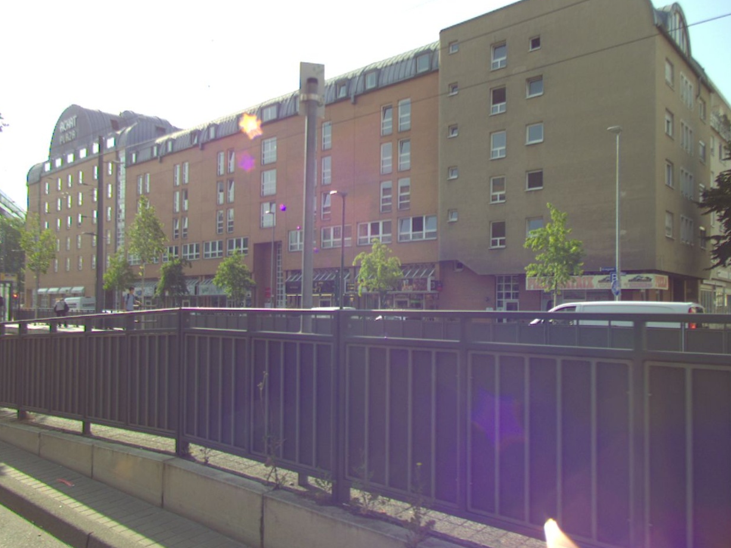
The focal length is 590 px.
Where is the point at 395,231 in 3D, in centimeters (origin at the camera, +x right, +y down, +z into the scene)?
(215, -293, 4269)

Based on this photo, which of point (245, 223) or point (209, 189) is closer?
point (245, 223)

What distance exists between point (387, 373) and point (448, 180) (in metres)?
27.3

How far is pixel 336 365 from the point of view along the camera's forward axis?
587 inches

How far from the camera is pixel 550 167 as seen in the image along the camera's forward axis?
114 ft

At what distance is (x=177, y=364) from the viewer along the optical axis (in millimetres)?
15901

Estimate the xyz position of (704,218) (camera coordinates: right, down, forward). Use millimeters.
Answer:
(21954, -3504, 39389)

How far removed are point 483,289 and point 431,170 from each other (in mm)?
8773

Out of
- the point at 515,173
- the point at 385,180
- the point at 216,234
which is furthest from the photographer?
the point at 216,234

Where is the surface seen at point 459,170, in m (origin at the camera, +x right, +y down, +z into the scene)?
(6.03, -6.45, 38.65)

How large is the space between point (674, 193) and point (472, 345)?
24527 mm

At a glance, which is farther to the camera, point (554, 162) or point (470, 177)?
point (470, 177)

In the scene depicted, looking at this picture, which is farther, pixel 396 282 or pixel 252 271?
pixel 252 271

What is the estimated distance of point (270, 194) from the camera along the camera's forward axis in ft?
178

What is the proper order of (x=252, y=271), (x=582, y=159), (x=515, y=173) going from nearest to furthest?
(x=582, y=159)
(x=515, y=173)
(x=252, y=271)

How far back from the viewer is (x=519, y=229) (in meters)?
35.7

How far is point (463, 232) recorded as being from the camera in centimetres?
3825

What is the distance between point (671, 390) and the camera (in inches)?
393

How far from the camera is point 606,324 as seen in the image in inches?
588

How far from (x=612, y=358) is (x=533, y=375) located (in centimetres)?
238

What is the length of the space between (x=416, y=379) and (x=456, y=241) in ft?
87.9

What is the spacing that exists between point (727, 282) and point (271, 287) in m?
37.9

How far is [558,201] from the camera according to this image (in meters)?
34.3
